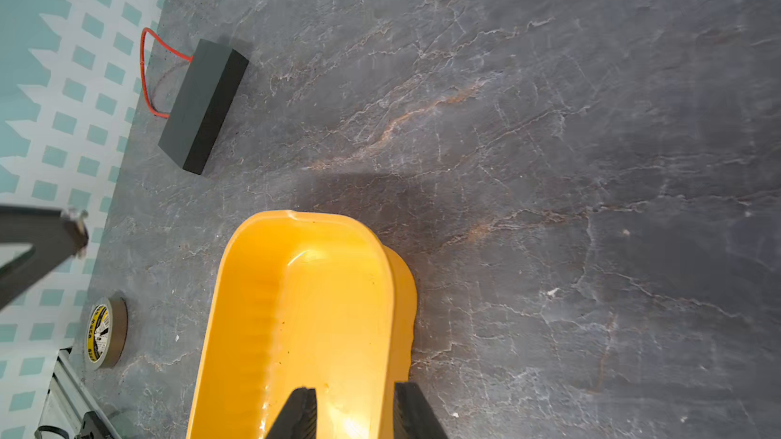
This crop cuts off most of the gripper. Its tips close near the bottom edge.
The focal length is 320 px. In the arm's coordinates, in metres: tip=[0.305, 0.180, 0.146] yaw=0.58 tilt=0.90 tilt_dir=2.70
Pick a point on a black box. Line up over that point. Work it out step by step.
Black box: at (217, 67)
Spot straight below the gripper: (474, 367)
Error right in the picture ≈ -0.289 m
Error up in the picture ≈ 0.328 m
Picture right, in the arm's axes = (cos(yaw), sin(yaw)) = (cos(0.58), sin(0.58)) = (0.836, 0.548)
Picture up, in the arm's axes = (-sin(yaw), cos(yaw)) = (-0.548, 0.836)
Move = error right × picture right + error up × picture up = -0.289 × (0.836, 0.548) + 0.328 × (-0.548, 0.836) = (-0.421, 0.116) m
Goal = tip + move = (0.305, 0.180) + (-0.421, 0.116) = (-0.116, 0.296) m
Distance to move = √((-0.421)² + 0.116²) = 0.437 m
Lined up already (within 0.02 m)? 0.437 ≥ 0.02, so no
